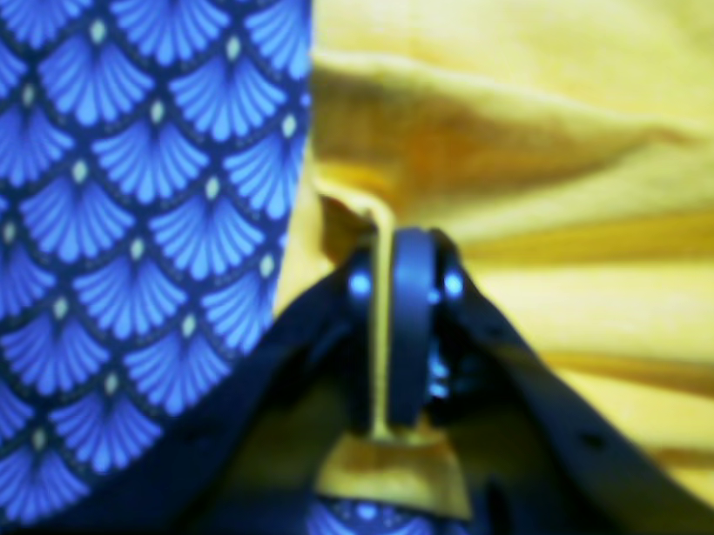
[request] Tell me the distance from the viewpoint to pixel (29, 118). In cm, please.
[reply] 14.9 centimeters.
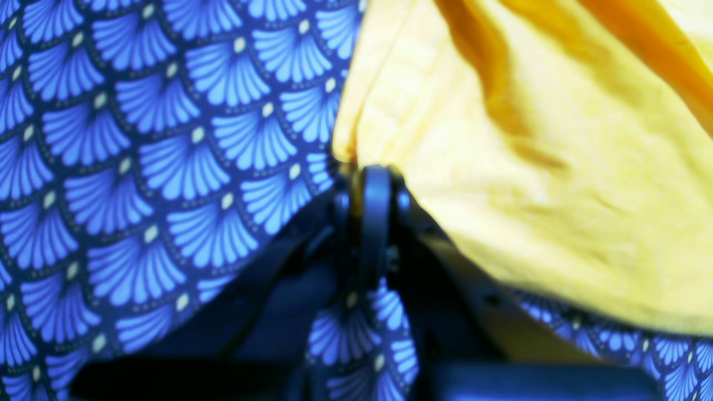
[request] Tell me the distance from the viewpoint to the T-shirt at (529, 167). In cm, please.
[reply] 13.0 centimeters.
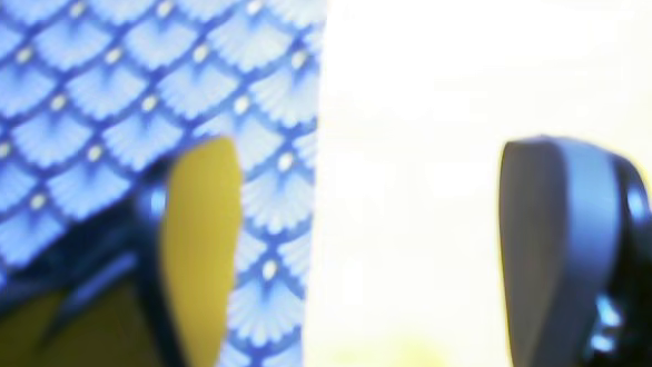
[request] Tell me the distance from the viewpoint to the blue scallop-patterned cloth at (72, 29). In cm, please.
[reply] 25.4 centimeters.
